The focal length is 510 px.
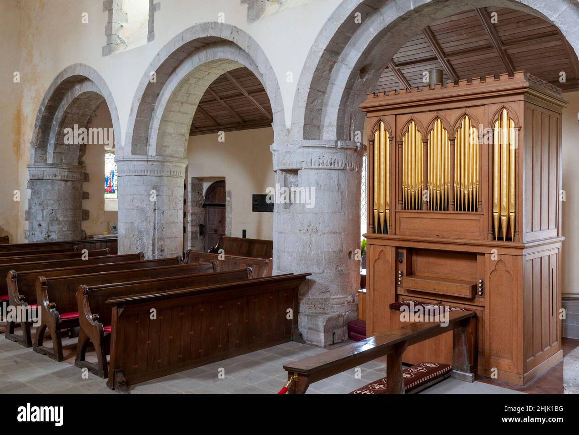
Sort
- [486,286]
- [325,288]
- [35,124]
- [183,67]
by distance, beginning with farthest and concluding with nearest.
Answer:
1. [35,124]
2. [183,67]
3. [325,288]
4. [486,286]

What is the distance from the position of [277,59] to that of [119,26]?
4.63 m

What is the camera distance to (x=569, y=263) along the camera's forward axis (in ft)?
21.9

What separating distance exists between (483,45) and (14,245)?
27.0 feet

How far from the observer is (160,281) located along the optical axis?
5.47m

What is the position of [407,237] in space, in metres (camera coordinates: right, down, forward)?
(1.15, 0.20, 4.94)

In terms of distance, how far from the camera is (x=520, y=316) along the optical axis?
14.2 ft

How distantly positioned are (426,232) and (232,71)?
6265 millimetres

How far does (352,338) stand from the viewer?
237 inches

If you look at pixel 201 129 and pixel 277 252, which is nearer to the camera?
pixel 277 252

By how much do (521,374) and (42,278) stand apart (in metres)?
4.70

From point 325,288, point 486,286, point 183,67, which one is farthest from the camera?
point 183,67

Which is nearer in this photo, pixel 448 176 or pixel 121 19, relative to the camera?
pixel 448 176

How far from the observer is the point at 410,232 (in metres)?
4.97

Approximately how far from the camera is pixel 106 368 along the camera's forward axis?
464 cm

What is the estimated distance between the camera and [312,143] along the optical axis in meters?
5.91

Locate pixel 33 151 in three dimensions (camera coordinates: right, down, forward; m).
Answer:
(-5.67, -1.45, 11.24)

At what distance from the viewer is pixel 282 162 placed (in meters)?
6.10

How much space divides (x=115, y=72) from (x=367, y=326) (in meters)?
6.73

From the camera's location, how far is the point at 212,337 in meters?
5.09

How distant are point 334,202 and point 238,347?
1.99 meters

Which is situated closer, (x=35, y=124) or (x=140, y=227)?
(x=140, y=227)

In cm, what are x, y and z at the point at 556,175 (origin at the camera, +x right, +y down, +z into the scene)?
(260, -41, 494)
